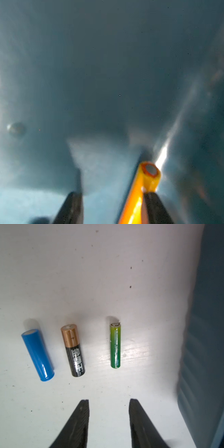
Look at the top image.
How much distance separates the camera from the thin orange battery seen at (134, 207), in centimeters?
10.9 cm
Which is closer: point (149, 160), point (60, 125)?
Point (60, 125)
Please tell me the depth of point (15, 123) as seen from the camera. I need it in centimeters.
8.0 cm
